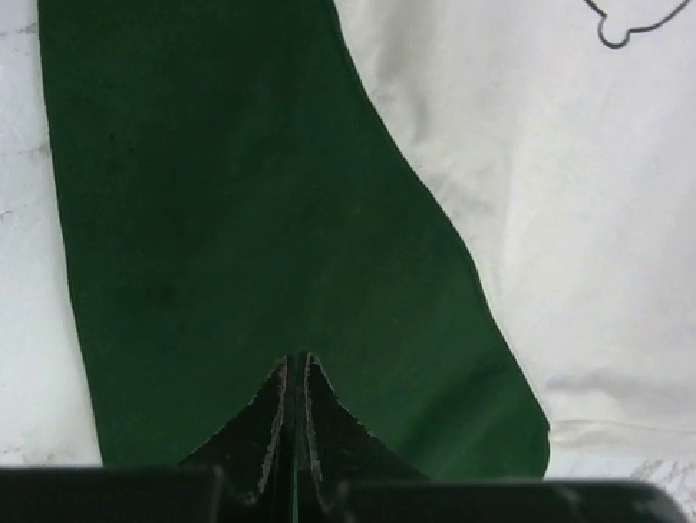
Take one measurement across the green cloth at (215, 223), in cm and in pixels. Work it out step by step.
True size ~ 13.7 cm
Edge pixels: (64, 242), (430, 197)
Size in pixels = sqrt((430 - 64)**2 + (242 - 197)**2) = 369 px
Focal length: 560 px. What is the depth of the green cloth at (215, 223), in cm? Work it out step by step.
Depth = focal length * true size / size in pixels = 560 * 13.7 / 369 = 20.8 cm
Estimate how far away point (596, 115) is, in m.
0.24
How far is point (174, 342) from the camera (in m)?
0.21
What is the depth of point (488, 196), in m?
0.24
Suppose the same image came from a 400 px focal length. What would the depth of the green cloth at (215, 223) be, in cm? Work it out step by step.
Depth = focal length * true size / size in pixels = 400 * 13.7 / 369 = 14.9 cm
